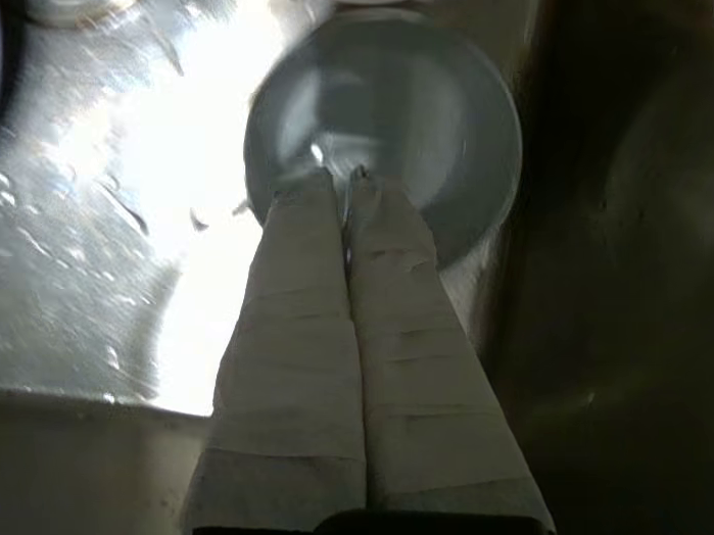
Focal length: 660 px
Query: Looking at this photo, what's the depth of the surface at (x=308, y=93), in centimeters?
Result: I'd say 31.5 cm.
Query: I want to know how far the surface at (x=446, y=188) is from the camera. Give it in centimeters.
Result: It's 32.7 cm away.
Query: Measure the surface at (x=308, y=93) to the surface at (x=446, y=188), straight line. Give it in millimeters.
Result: ~81 mm
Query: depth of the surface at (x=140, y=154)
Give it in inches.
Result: Approximately 13.1 in.
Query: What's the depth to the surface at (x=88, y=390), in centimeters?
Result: The depth is 36.1 cm.
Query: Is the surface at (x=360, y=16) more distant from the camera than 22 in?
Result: No
